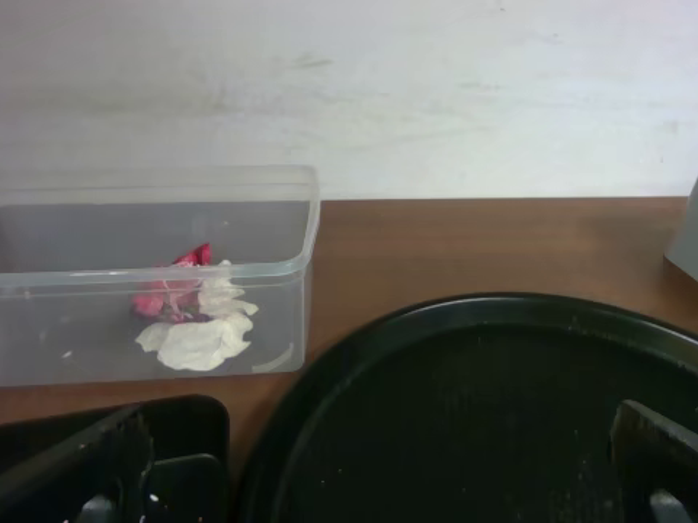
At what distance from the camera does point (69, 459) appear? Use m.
0.075
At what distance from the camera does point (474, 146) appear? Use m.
0.587
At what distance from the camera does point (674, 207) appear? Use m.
0.587
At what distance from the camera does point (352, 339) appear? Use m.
0.337
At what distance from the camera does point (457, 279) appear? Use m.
0.450
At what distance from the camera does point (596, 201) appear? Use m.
0.606
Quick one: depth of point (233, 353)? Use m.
0.331
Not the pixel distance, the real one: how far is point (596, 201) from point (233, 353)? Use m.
0.514
